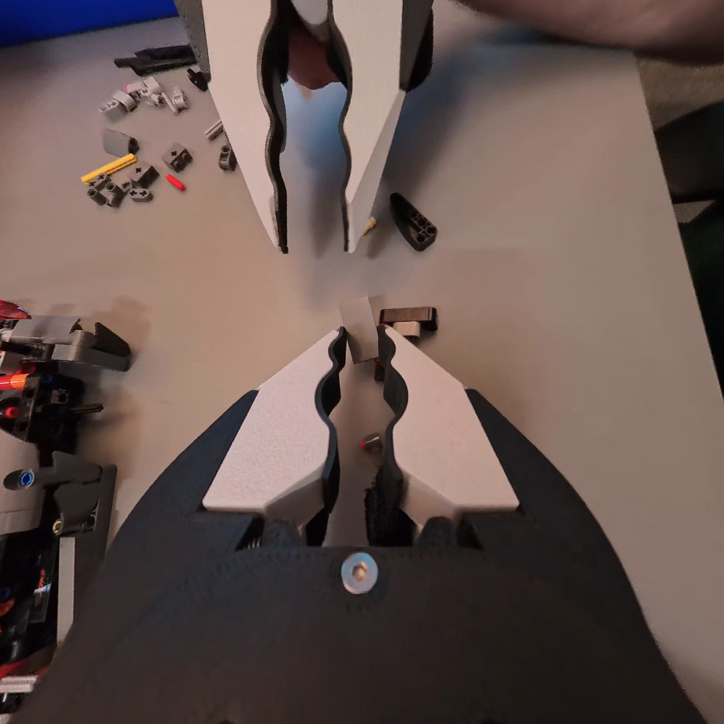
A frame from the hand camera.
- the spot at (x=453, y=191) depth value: 19.5cm
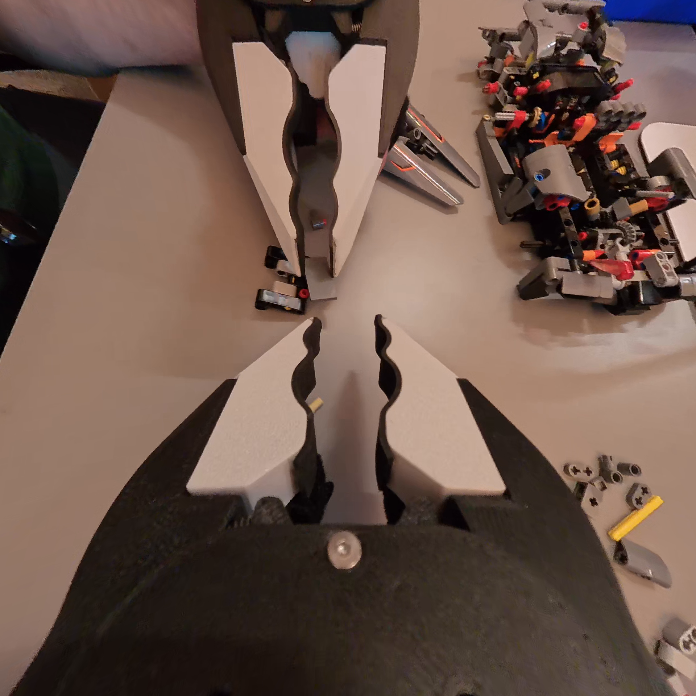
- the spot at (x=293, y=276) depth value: 19.0cm
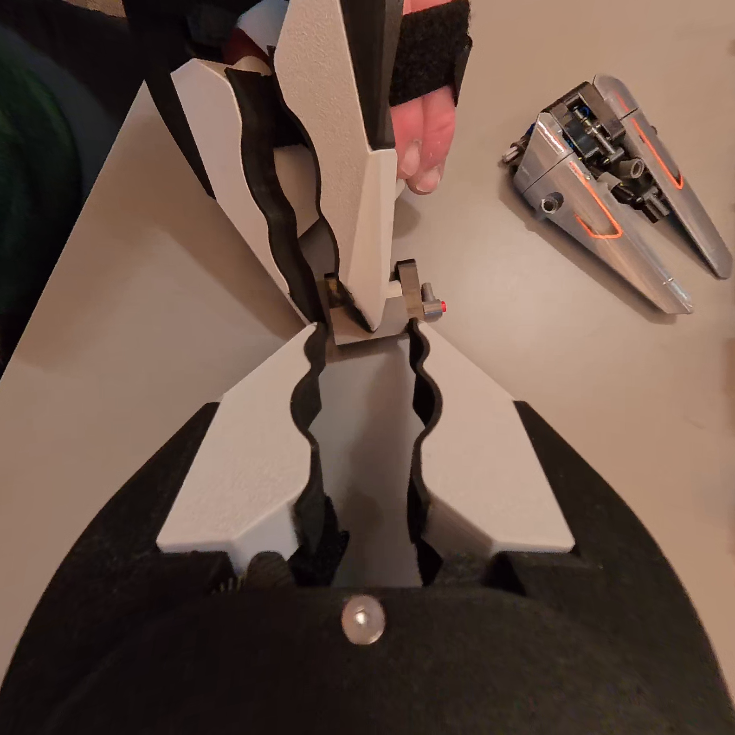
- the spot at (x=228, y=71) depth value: 11.7cm
